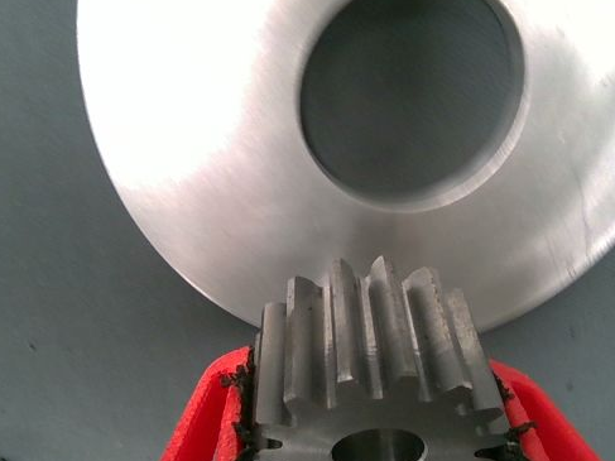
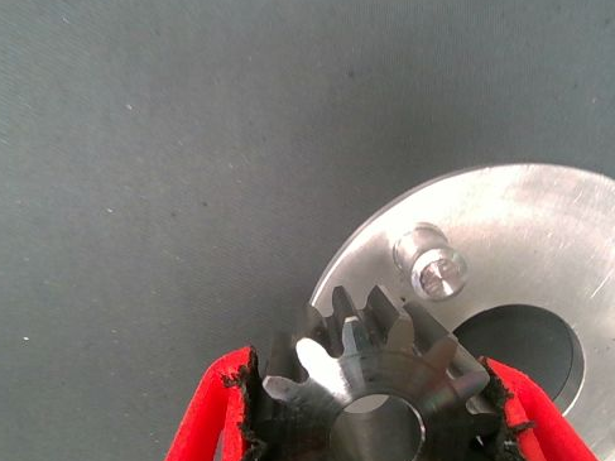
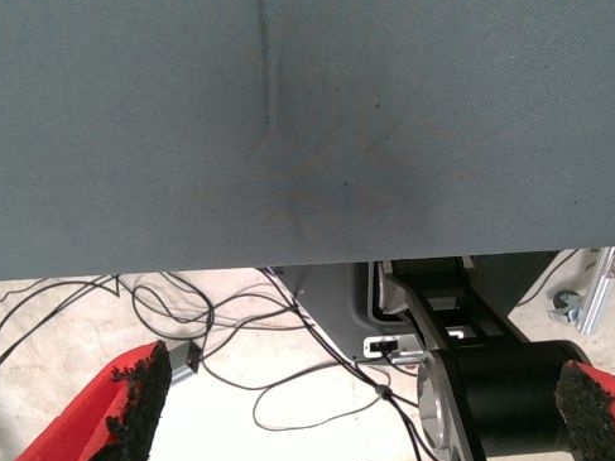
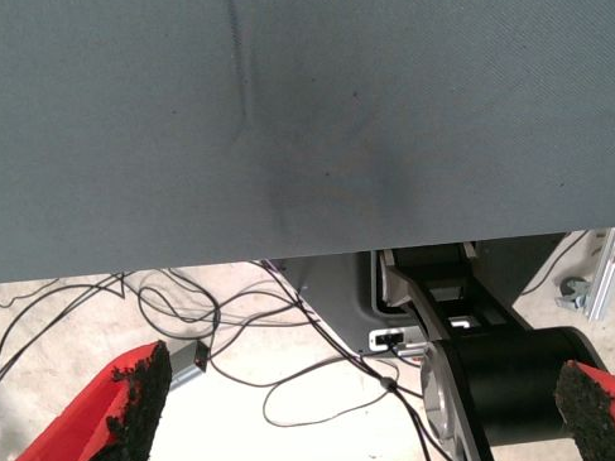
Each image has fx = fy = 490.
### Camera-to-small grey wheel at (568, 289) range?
about 129.8 centimetres

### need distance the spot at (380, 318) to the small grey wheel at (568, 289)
about 64.2 centimetres

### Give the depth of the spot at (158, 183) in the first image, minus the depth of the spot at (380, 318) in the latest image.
-87.5 centimetres

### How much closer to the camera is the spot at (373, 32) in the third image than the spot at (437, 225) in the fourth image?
4.6 centimetres

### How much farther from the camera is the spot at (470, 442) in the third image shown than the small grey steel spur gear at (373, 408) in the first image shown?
38.3 centimetres

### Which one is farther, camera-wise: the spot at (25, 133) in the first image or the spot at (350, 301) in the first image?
the spot at (25, 133) in the first image

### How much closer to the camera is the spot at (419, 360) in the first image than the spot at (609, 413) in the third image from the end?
8.4 centimetres

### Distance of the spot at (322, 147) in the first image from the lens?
about 11.3 centimetres

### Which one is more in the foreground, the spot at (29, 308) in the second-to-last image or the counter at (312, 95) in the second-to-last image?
the counter at (312, 95) in the second-to-last image

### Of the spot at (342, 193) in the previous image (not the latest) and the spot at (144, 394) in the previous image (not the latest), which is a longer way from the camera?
the spot at (342, 193) in the previous image (not the latest)

